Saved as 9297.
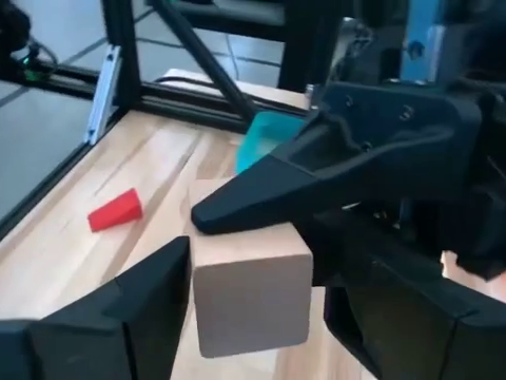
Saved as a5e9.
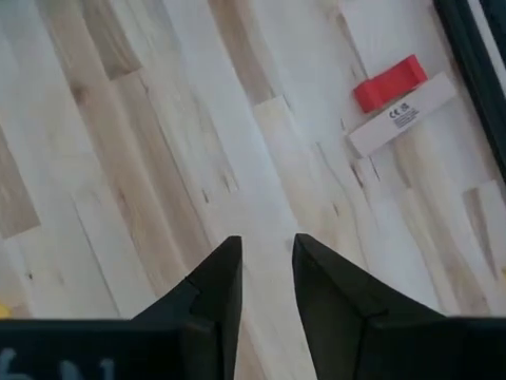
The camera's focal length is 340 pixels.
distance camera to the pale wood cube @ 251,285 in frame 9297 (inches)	4
